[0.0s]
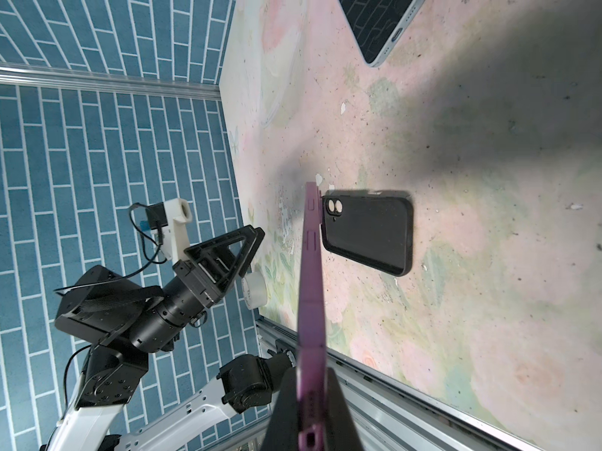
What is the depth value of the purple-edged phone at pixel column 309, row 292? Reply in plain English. About 7.6 centimeters.
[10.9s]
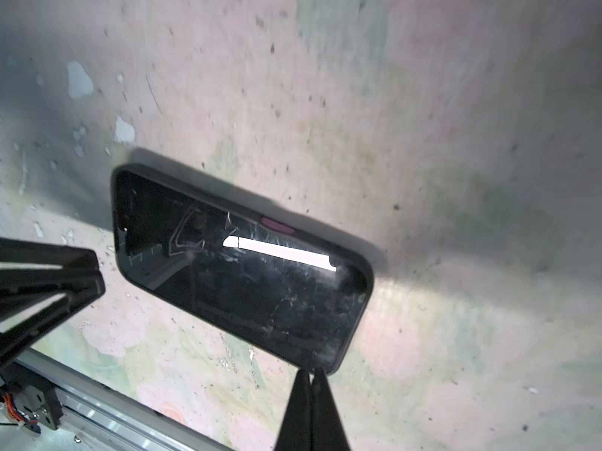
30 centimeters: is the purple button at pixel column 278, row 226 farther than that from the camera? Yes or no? No
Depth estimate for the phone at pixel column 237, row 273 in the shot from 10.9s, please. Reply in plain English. Its depth is about 14.4 centimeters.
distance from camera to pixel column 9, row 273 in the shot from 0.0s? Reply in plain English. I'd estimate 60.6 centimeters.
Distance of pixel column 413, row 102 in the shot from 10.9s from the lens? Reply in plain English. 9.8 centimeters from the camera.
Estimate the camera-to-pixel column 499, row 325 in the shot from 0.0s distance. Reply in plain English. 18.1 centimeters or so.
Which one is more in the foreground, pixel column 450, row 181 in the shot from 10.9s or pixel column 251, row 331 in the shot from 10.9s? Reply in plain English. Pixel column 450, row 181 in the shot from 10.9s, it seems.
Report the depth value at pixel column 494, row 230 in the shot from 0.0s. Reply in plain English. Close to 17.7 centimeters.
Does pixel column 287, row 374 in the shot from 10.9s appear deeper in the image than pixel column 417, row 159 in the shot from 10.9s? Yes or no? Yes
